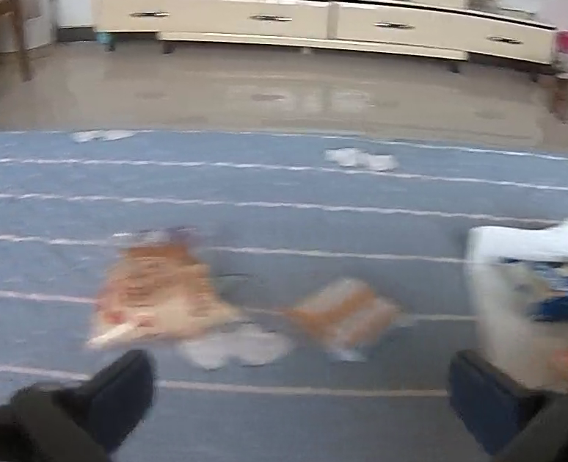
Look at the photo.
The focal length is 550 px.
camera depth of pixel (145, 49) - 275.8cm.
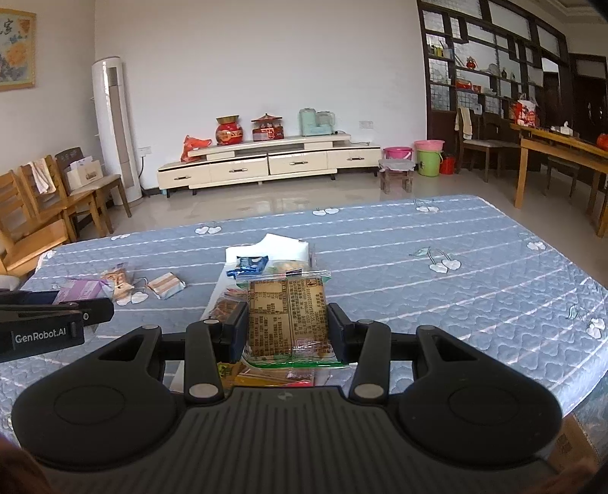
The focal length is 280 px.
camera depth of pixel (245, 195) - 273.0cm.
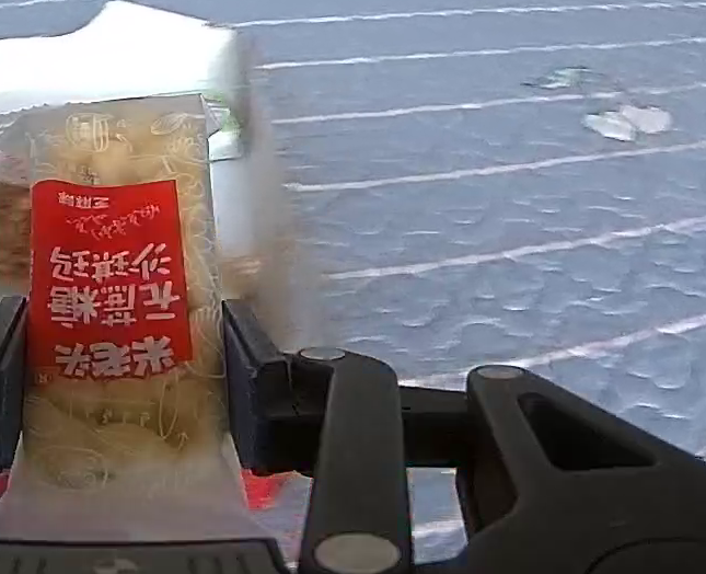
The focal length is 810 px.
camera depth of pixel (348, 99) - 51.8cm.
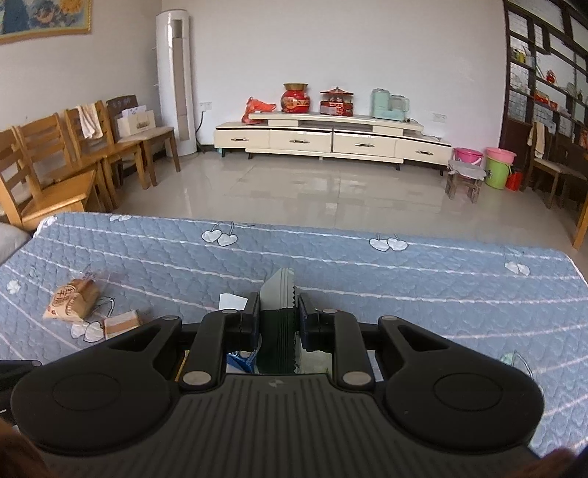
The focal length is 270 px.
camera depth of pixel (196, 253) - 51.2cm.
